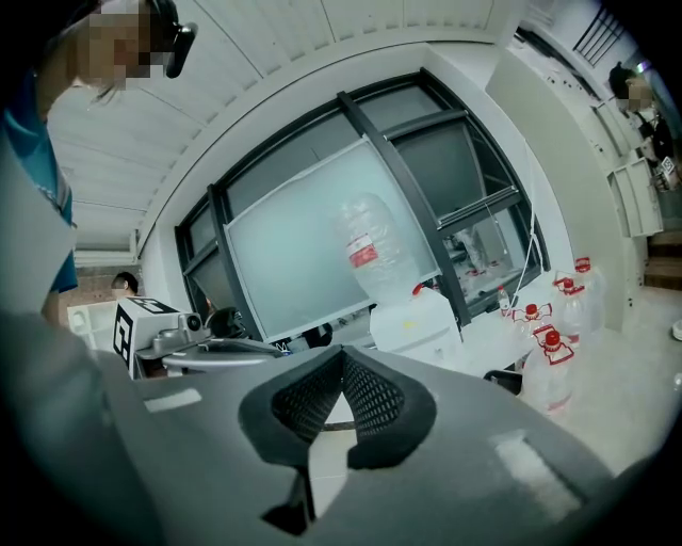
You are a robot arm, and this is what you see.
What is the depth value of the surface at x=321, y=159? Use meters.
1.26 m
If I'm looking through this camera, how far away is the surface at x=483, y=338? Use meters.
0.74 m
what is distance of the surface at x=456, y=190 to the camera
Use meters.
1.05 m
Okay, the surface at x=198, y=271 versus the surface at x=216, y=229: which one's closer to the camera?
the surface at x=216, y=229
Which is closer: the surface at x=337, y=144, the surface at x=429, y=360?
the surface at x=429, y=360
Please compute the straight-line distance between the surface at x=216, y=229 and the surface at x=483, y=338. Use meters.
2.34 m
